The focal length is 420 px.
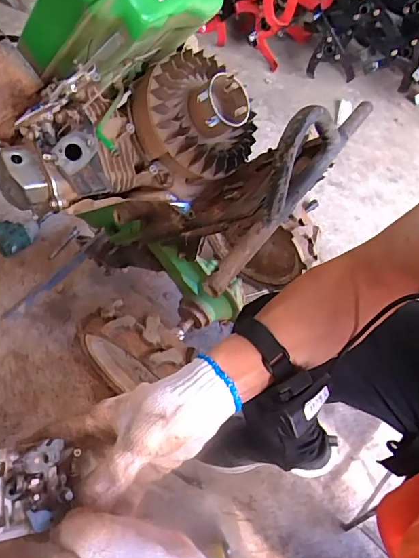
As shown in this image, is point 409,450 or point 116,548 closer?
point 116,548

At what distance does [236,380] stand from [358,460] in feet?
2.036

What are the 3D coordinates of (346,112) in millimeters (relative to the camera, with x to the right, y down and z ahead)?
(547, -666, 1692)

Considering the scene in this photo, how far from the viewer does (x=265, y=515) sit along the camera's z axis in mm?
798

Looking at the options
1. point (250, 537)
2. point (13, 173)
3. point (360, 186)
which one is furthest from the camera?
point (360, 186)

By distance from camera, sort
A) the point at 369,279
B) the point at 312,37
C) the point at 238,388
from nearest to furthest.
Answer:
1. the point at 238,388
2. the point at 369,279
3. the point at 312,37

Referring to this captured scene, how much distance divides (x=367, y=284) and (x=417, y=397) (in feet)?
0.622

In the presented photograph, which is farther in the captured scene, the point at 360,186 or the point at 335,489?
the point at 360,186

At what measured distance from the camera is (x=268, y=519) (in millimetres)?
794

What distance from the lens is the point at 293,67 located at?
6.053ft

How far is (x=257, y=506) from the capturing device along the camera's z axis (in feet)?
2.649

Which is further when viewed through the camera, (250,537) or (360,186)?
(360,186)

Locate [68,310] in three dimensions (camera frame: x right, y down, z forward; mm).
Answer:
(-375, 85, 1123)

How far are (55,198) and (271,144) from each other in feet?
4.133

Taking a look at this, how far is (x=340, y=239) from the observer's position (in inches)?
49.31

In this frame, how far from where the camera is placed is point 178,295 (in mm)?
1113

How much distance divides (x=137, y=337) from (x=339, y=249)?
2.539ft

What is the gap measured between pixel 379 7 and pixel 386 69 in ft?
1.031

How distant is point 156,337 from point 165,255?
22.2 centimetres

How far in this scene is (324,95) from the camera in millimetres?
1740

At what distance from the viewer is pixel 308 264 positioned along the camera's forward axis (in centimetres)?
94.7

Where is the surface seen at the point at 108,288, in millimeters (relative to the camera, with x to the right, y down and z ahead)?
(-274, 26, 1153)

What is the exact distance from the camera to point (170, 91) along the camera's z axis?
0.525 meters
